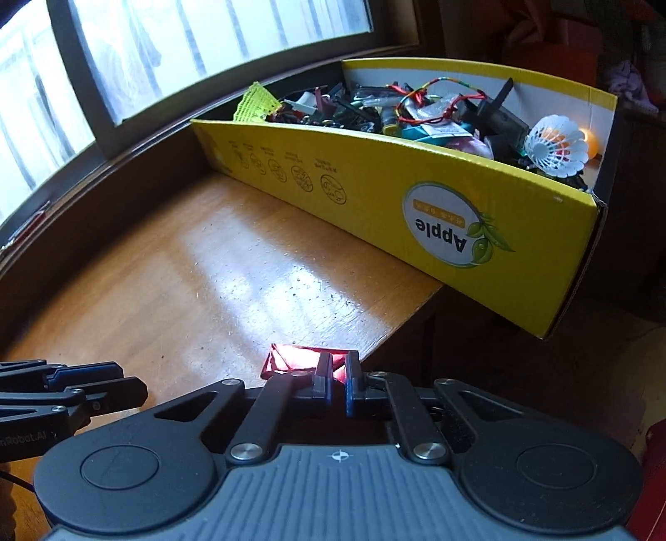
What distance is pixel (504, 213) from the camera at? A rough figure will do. 123 millimetres
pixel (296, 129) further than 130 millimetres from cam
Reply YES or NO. YES
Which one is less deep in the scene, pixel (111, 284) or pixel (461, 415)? pixel (461, 415)
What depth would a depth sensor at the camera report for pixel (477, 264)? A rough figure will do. 159 millimetres
